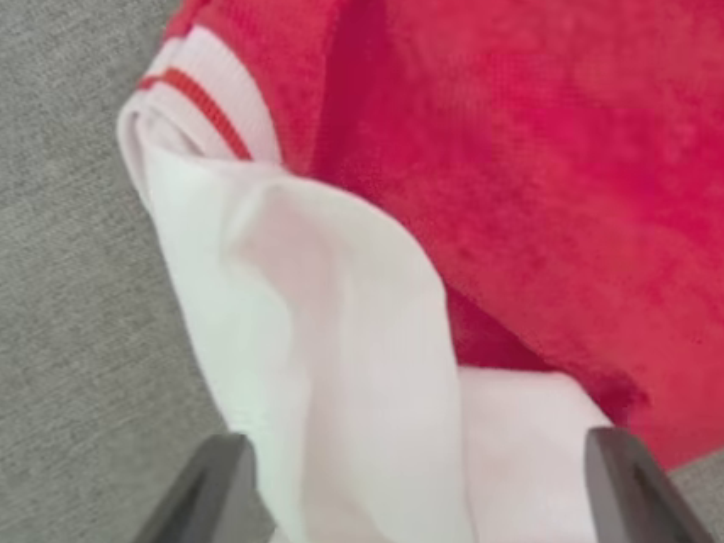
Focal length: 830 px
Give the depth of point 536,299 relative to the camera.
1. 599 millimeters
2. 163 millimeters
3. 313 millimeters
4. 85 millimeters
2
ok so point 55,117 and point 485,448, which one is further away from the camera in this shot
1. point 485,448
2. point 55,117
2
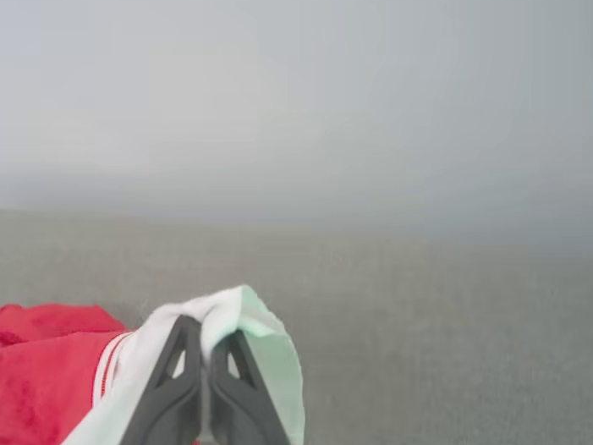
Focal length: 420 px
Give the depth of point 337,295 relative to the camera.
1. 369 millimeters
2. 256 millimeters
1
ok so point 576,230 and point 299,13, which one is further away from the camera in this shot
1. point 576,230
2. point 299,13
1
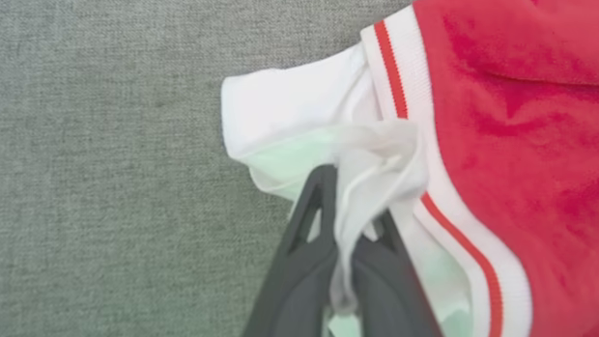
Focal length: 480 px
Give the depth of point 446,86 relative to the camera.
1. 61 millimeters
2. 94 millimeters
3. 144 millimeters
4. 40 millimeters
3
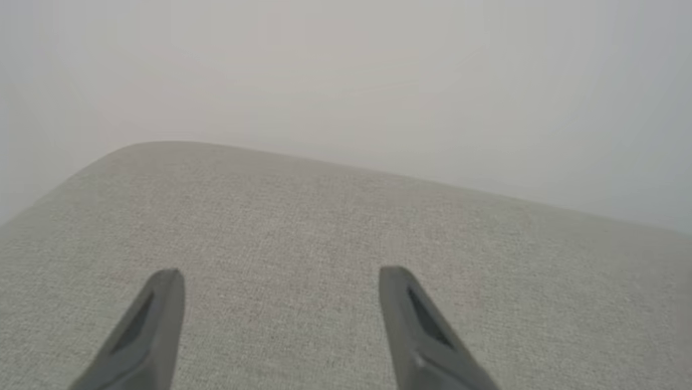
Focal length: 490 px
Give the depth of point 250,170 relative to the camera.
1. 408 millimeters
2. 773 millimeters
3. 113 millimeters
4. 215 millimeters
1
